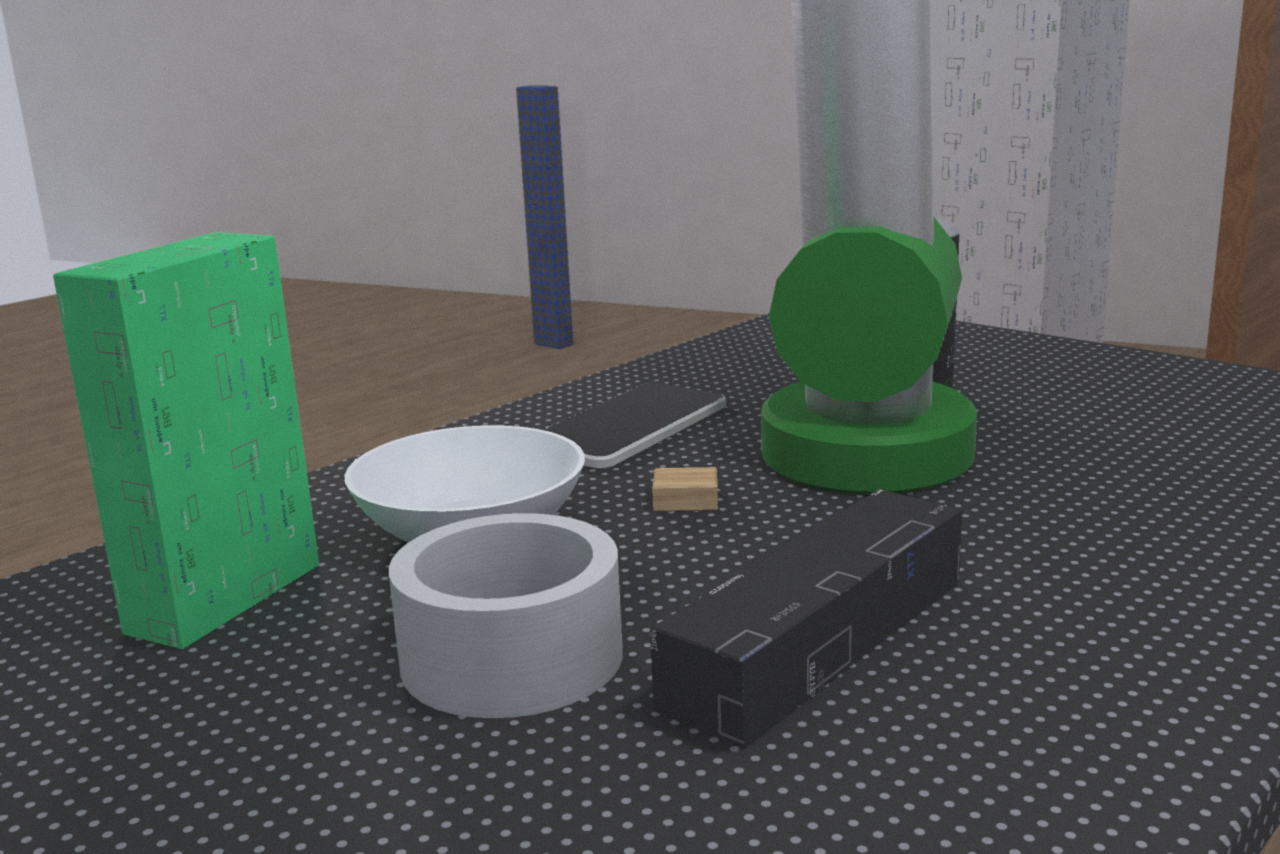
**distance camera the box at (190, 430)
Give it in centimetres. A rough figure will do. Write numbers in words.**
Fifty-seven centimetres

**Which object has the greater depth, the phone at (636, 421) or pixel (962, 267)?**
Pixel (962, 267)

**Quick one: depth of the block at (685, 489)? Give it in centimetres. A rough figure will do. Write numbers in words.**
Seventy-one centimetres

**What's the camera depth reading for pixel (1251, 456)? Give it in centimetres. A rough figure will do. Write numbers in words.**
Seventy-five centimetres

**Compute the depth of pixel (236, 287) in camera coordinates. Give it in centimetres. A rough figure will do. Write numbers in words.**
Fifty-nine centimetres

**So how far is pixel (586, 130) from the phone at (636, 421)? Give it in centimetres. A rough figure will do. Write numbers in words.**
Three hundred sixty-three centimetres

